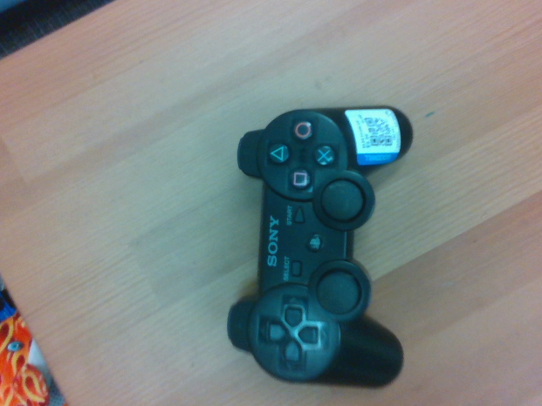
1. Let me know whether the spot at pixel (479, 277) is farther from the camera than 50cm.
No.
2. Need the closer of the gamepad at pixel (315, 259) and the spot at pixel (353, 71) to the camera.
gamepad at pixel (315, 259)
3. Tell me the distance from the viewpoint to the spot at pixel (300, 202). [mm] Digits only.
259
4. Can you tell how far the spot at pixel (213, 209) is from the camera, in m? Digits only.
0.297
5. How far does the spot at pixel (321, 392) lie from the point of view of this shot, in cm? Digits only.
29.5
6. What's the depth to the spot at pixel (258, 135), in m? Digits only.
0.263
